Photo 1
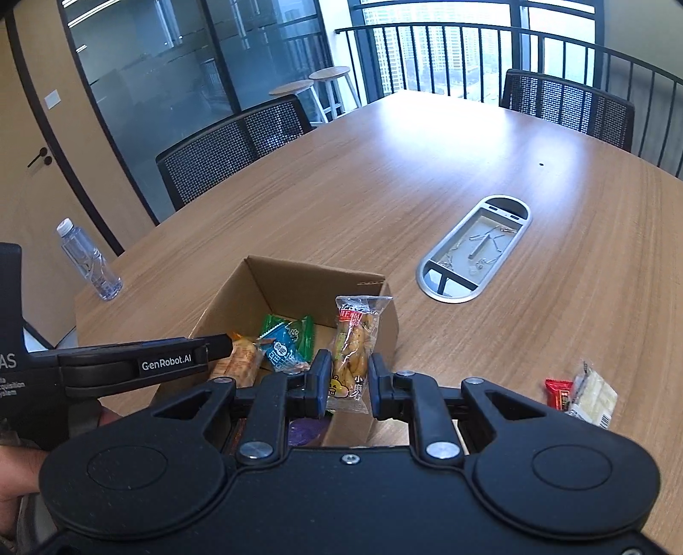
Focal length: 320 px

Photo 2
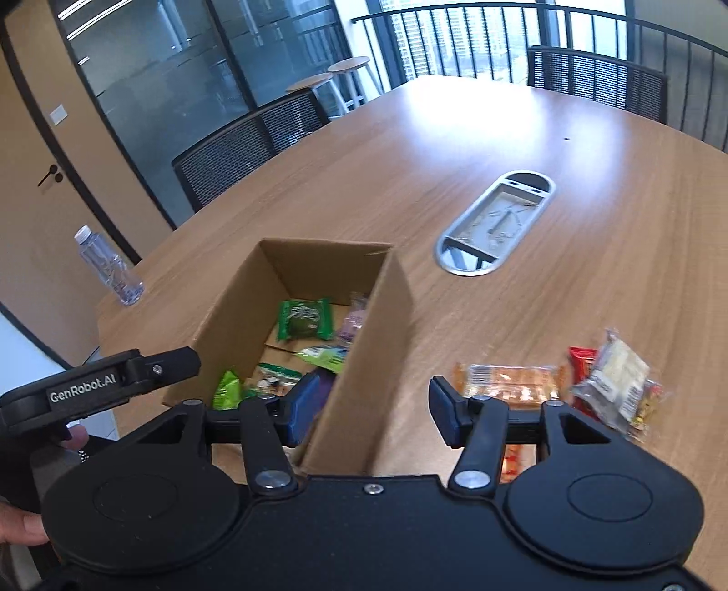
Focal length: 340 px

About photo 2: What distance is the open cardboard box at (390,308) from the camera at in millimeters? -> 287 mm
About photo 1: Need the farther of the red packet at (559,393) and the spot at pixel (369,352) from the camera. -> The red packet at (559,393)
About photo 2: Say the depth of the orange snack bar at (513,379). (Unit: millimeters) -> 267 mm
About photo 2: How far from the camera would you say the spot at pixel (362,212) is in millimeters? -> 514 mm
